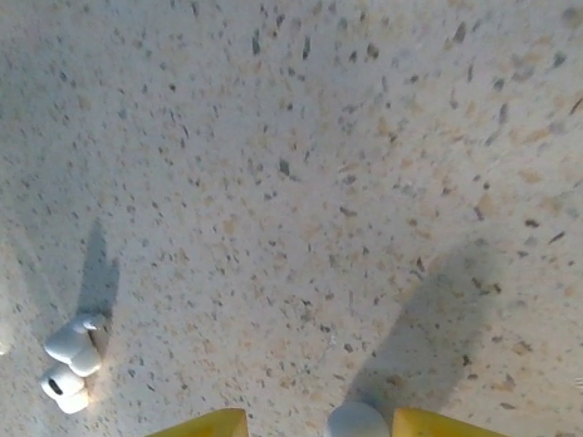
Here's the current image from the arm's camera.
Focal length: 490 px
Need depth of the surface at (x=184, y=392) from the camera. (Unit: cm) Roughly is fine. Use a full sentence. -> The depth of the surface at (x=184, y=392) is 17 centimetres.
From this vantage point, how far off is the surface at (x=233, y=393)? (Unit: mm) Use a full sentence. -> The distance between the lens and the surface at (x=233, y=393) is 149 millimetres.
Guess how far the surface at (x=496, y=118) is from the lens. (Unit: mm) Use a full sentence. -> The camera sees the surface at (x=496, y=118) at a depth of 91 millimetres.
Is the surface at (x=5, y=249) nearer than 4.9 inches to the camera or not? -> no
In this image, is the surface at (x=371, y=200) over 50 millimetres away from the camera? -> yes
